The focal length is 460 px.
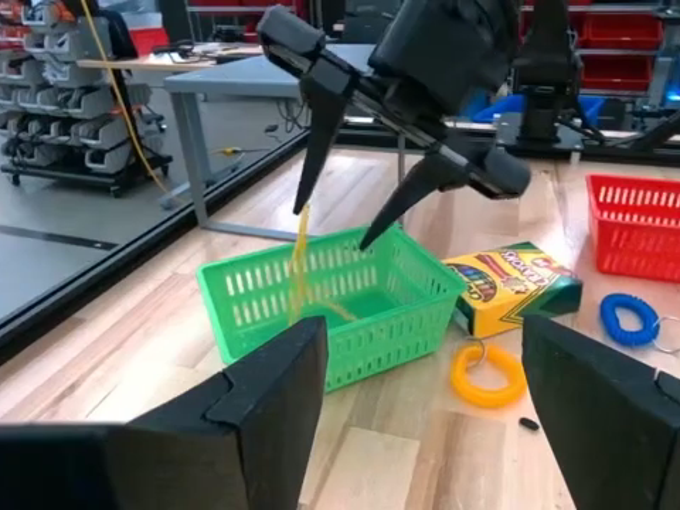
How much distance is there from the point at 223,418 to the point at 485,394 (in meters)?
0.243

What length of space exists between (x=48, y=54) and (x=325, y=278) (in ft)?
9.251

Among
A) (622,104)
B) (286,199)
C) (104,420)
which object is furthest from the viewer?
(622,104)

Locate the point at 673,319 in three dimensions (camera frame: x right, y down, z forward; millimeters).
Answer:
(255, 49, 324)

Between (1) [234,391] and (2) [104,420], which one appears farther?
(2) [104,420]

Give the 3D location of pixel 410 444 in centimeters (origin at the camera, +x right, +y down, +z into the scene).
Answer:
(4.0, 10.6, 25.4)

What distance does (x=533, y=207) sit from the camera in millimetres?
512

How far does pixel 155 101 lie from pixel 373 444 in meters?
3.832

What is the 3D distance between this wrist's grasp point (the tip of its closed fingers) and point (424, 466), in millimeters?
164

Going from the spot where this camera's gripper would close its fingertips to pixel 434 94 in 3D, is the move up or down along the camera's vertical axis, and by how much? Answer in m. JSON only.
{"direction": "up", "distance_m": 0.103}

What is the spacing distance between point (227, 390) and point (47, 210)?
10.388 ft

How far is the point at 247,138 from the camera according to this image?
330.3cm

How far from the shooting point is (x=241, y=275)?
33.7 centimetres

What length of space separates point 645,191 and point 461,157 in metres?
0.279

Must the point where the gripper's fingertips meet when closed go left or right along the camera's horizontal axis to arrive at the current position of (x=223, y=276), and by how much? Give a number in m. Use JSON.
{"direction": "left", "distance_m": 0.102}

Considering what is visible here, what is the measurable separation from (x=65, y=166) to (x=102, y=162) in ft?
1.014

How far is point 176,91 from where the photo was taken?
44.3 centimetres

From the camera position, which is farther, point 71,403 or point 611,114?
point 611,114

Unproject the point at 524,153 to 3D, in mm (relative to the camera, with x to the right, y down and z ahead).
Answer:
(276, -151, 660)

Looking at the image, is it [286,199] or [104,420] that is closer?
[104,420]

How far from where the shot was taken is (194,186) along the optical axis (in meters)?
0.495

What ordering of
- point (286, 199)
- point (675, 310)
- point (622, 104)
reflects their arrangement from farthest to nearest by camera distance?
point (622, 104), point (286, 199), point (675, 310)

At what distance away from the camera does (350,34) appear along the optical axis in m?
2.729

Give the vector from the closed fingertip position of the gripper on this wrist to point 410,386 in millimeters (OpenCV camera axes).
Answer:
(24, 64, 184)

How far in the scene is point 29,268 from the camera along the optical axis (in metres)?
2.177

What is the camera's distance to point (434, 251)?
44.0 cm

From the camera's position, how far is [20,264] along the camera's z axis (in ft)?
7.293
